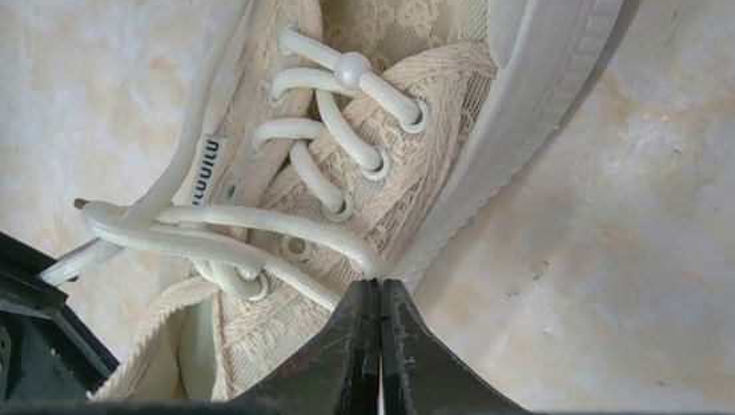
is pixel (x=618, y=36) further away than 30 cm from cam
no
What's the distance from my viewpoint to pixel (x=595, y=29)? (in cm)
14.5
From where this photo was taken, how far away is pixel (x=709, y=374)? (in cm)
15.7
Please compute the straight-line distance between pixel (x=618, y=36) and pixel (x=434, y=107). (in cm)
6.1
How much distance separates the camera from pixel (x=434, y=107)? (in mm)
141
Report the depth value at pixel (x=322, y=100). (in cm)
15.4
